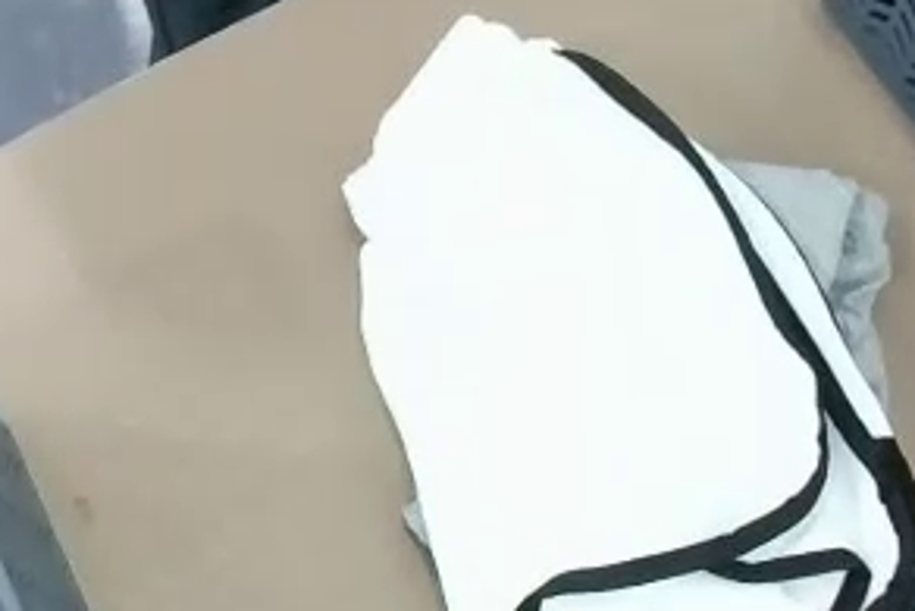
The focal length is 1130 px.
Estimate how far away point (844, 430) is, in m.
0.403
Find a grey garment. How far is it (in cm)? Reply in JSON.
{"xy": [835, 220], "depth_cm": 44.3}
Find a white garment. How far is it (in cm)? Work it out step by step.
Position in the image: (634, 408)
Edges: (410, 463), (863, 379)
Span in the image = √((863 - 410)² + (463 - 379)²) = 461 px
Physical span ≈ 18.1 cm
Distance = focal length × physical span / span in the image = 1130 × 18.1 / 461 = 44.4 cm
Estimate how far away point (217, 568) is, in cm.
45.8
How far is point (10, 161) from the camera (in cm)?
53.0
